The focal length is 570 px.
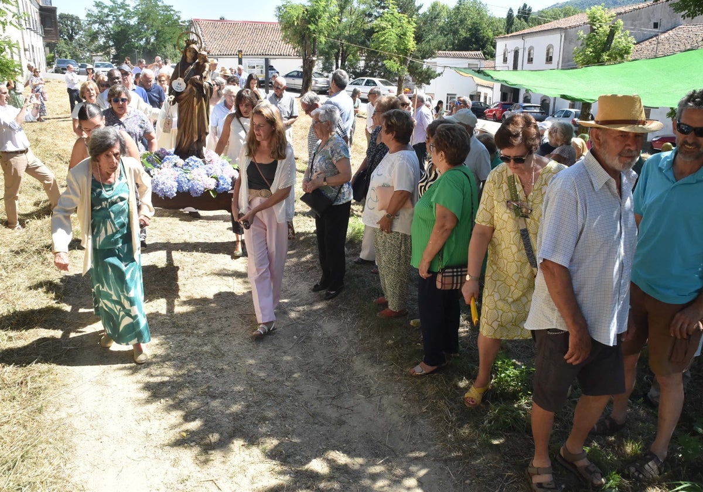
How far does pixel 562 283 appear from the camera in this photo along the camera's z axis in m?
2.60

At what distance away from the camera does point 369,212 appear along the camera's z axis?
5.03 metres

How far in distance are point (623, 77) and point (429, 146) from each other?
18.2 ft

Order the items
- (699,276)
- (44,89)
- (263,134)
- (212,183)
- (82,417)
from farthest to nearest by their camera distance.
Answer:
(44,89) → (212,183) → (263,134) → (82,417) → (699,276)

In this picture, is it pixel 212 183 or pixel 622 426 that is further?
pixel 212 183

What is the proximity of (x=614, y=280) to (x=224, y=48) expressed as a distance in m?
60.3

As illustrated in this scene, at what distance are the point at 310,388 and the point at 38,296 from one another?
3091mm

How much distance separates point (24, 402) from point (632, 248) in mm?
3930

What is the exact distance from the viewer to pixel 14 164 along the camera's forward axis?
743cm

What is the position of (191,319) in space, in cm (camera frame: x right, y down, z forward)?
(-151, 69, 537)

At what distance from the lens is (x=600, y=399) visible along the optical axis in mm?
2922

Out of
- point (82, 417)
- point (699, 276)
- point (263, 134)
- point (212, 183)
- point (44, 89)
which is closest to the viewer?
point (699, 276)

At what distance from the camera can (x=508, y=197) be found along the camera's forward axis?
3287mm

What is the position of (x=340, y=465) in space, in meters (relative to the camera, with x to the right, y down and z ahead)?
(-0.07, 1.33, 3.43)

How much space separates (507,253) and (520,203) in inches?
12.7

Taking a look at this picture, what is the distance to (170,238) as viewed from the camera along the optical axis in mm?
7426

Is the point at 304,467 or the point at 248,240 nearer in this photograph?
the point at 304,467

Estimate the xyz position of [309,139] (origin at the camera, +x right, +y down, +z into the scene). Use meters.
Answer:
(-0.54, -1.38, 7.35)

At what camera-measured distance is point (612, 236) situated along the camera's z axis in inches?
102

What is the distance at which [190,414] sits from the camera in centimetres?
389

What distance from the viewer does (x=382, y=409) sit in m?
4.01

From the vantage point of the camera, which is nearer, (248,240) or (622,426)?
(622,426)

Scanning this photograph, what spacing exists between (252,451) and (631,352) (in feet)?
7.90
